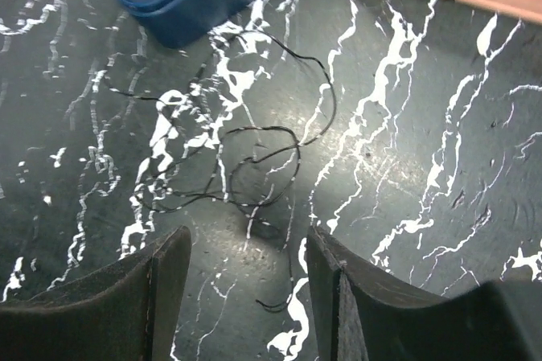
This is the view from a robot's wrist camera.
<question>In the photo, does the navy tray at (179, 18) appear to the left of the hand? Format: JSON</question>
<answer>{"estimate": true}</answer>
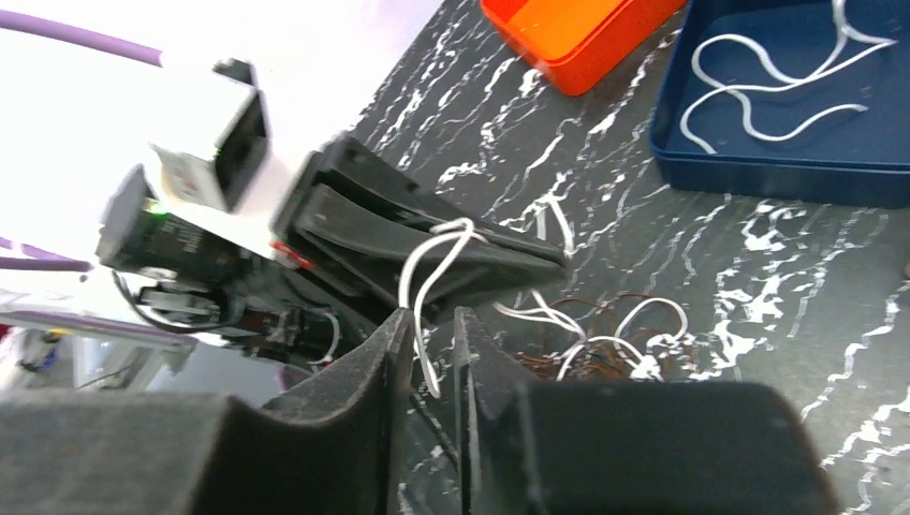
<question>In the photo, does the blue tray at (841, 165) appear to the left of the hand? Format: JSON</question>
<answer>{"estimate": false}</answer>
